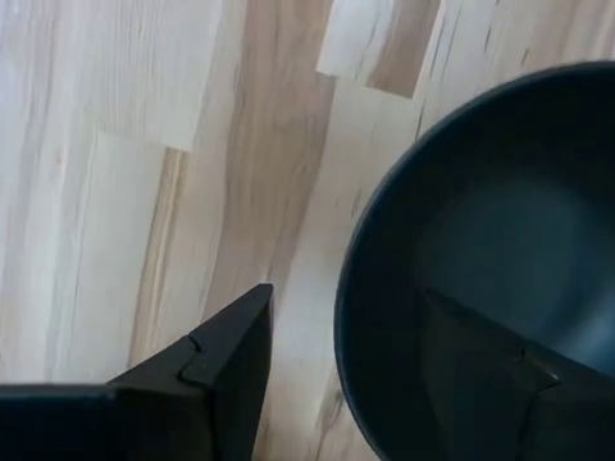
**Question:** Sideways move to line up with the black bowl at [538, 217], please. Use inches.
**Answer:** From here, 3.3 inches to the right.

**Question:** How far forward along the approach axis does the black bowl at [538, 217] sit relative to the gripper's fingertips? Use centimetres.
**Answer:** 6.7 centimetres more.

